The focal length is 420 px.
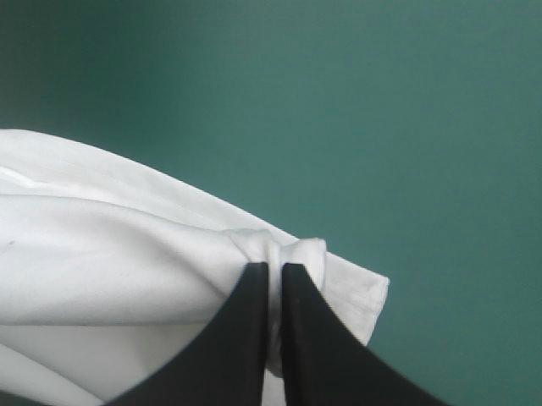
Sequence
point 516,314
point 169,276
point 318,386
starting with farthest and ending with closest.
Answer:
point 516,314, point 169,276, point 318,386

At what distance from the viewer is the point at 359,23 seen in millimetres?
301

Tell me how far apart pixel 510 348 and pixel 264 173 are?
18.1 centimetres

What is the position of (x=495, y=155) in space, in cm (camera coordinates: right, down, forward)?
(14.9, -1.9, 27.9)

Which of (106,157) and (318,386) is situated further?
(106,157)

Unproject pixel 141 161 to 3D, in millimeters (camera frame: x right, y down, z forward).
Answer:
(-85, -15, 277)

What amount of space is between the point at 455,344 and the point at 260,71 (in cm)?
21.4

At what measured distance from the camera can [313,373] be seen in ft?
0.22

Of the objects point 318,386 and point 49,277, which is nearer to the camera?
point 318,386

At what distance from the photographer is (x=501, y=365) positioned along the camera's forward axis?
0.812ft

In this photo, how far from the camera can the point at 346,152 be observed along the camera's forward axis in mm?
279

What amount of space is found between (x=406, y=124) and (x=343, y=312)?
13.1 centimetres

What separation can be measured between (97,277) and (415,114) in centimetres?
22.7

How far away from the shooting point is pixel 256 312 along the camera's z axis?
0.09 m

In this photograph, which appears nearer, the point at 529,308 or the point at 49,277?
the point at 49,277

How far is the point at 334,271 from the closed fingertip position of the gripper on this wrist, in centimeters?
14.3

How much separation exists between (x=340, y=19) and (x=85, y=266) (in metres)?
0.24

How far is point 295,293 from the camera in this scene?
9.8 cm

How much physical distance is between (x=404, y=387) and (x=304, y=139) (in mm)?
226

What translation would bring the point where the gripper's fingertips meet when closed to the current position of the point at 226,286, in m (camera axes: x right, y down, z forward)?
(-0.015, 0.000, 0.008)

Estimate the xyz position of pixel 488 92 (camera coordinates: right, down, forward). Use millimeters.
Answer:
(150, -63, 289)

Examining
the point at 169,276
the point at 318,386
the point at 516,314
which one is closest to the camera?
the point at 318,386

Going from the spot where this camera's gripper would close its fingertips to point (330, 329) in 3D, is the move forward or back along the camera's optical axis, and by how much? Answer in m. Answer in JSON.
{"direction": "back", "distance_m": 0.039}

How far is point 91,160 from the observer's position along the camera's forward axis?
0.26 meters

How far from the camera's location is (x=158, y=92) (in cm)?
28.9

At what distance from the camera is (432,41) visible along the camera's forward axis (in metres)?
0.30

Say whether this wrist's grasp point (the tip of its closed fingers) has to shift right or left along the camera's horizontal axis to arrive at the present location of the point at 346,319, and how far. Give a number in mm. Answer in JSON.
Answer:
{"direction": "right", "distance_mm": 45}
